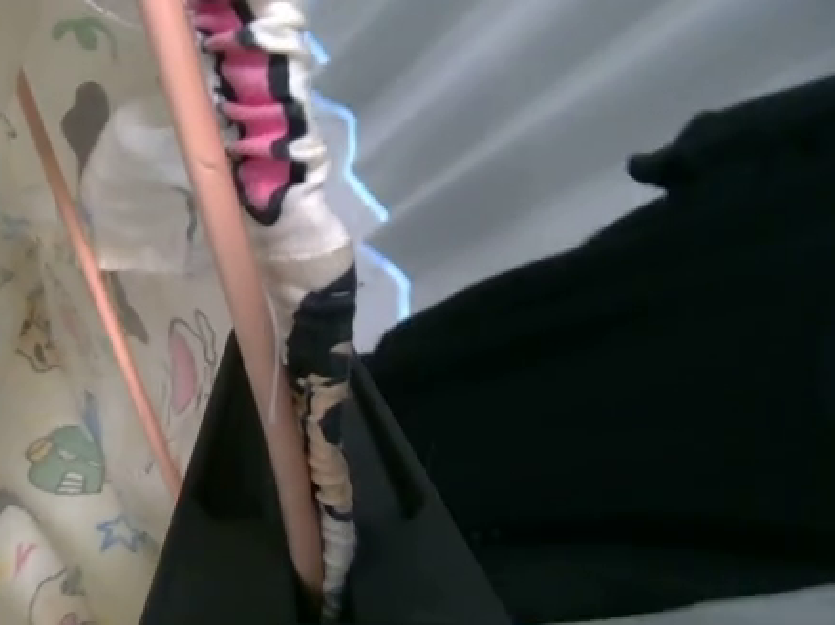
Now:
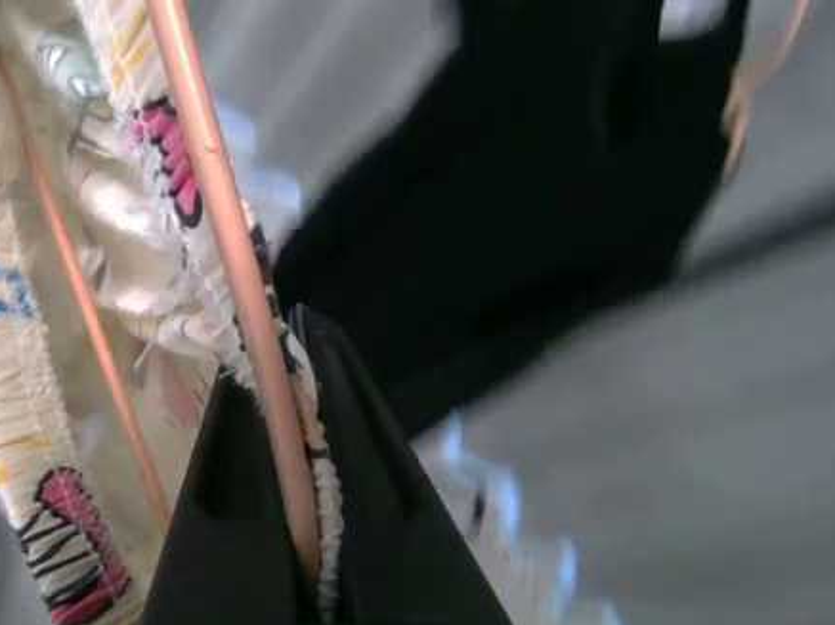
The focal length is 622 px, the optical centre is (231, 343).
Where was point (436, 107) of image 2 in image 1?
[617, 278]
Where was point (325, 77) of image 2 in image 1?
[475, 191]
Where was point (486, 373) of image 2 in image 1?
[623, 592]
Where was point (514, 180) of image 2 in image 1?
[708, 395]
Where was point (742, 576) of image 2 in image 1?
out of view
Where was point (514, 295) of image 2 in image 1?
[682, 522]
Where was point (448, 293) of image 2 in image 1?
[594, 484]
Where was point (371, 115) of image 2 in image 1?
[510, 242]
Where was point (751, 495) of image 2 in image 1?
out of view
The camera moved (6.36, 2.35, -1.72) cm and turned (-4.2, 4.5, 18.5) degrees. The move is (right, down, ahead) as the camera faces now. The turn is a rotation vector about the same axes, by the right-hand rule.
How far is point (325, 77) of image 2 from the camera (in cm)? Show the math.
In image 1: (475, 191)
Lens distortion: small
Without the rotation = (475, 191) rotated by (4.2, -4.5, -18.5) degrees = (359, 84)
Shift in x = 359 - 325 = 34 px
Pixels from centre = 359 - 231 = 128 px
Depth = (focal length × move right - pixels from centre × move ahead) / shift = (622 × 6.36 - 128 × (-1.72)) / 34 = (3955.92 - (-220.16)) / 34 = 4176.08 / 34 = 122.8 cm
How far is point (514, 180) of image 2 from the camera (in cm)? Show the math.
In image 1: (708, 395)
Lens distortion: too large to triangulate
Estimated depth ≈ 40.9 cm
